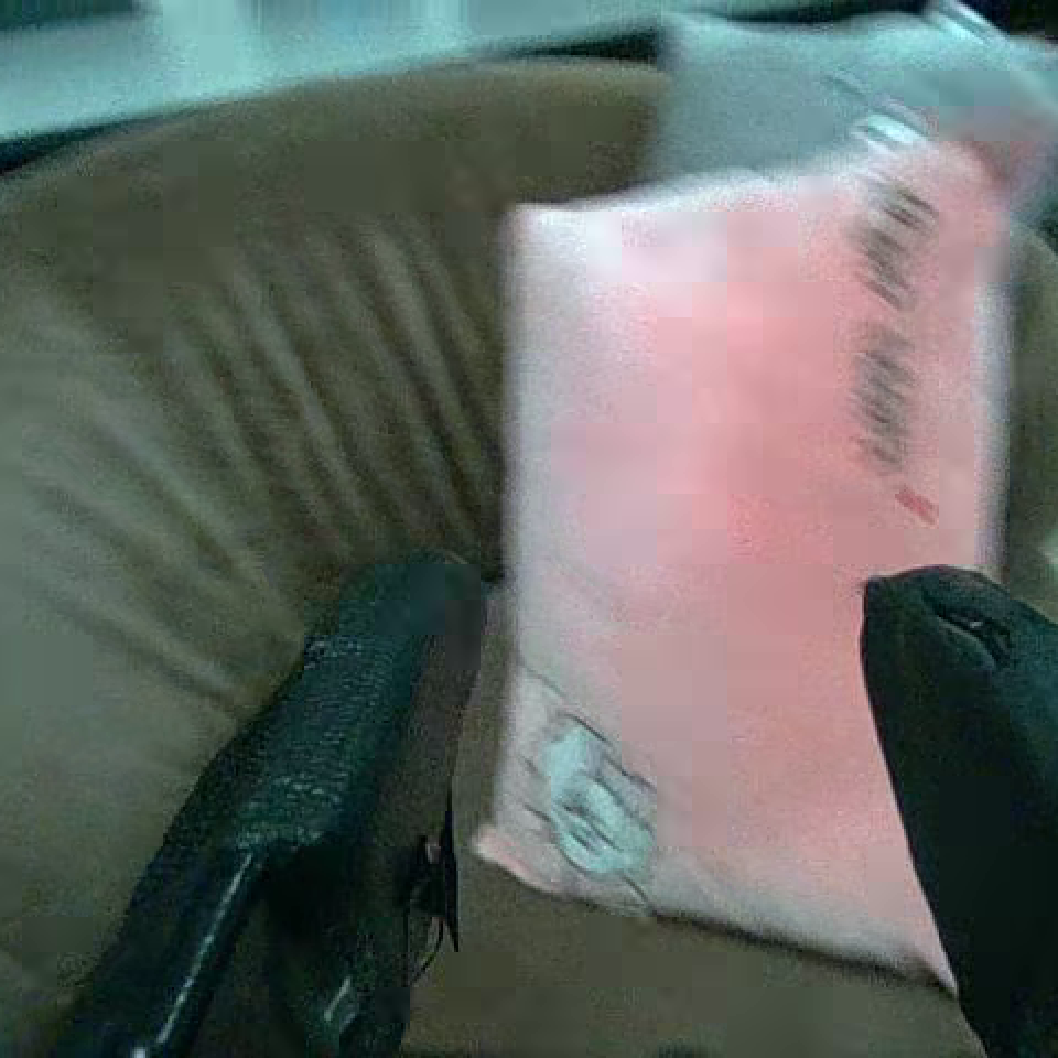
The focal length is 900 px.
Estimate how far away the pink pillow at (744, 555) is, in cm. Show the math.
Actual span ≈ 37.9 cm
Edges: (725, 923), (765, 173)
Apparent span = √((765 − 725)² + (923 − 173)²) = 751 px
Depth = focal length × actual span / apparent span = 900 × 37.9 / 751 = 45.4 cm
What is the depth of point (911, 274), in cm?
39.8
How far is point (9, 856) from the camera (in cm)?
41.1
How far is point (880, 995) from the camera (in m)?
0.447
